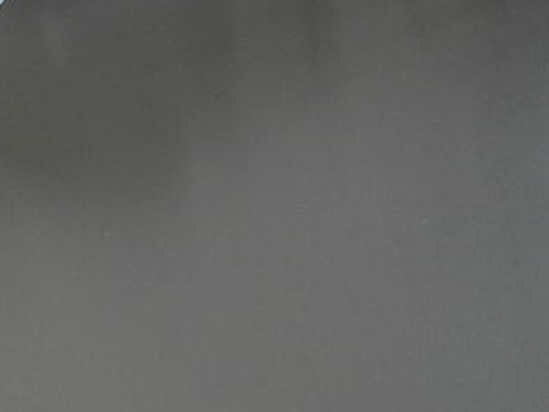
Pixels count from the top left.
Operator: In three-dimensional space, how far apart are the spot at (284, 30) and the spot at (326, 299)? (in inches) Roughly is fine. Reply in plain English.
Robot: It comes to 5 inches.
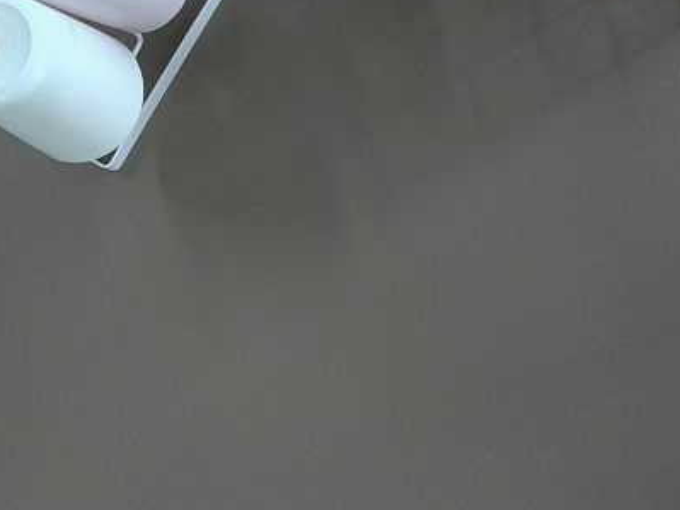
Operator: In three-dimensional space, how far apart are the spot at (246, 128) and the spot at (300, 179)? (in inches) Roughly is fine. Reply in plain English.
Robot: It comes to 2 inches.
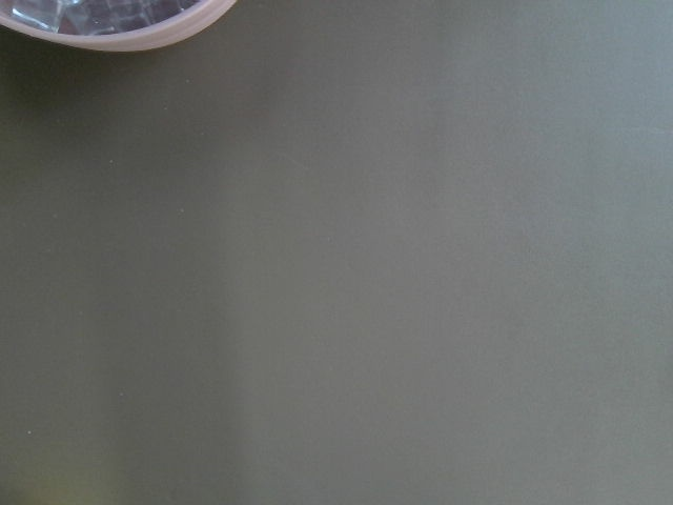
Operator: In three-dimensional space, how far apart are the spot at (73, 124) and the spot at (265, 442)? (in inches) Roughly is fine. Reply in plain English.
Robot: It comes to 10 inches.
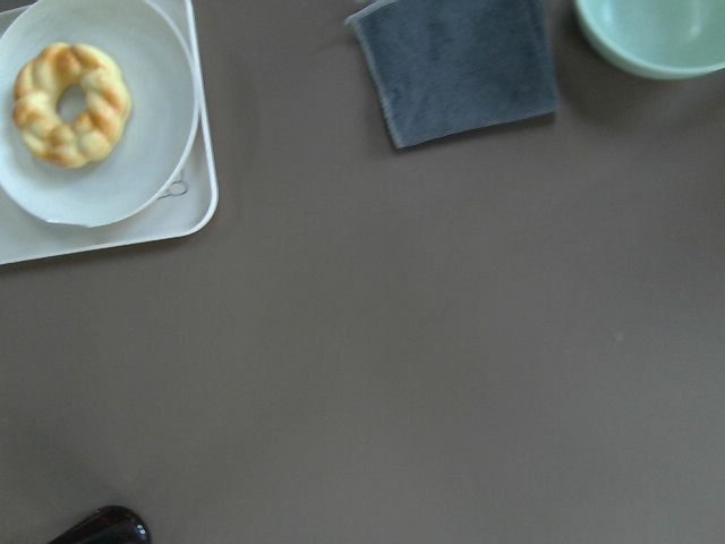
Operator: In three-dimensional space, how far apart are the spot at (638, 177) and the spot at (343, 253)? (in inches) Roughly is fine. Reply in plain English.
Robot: It comes to 9 inches.
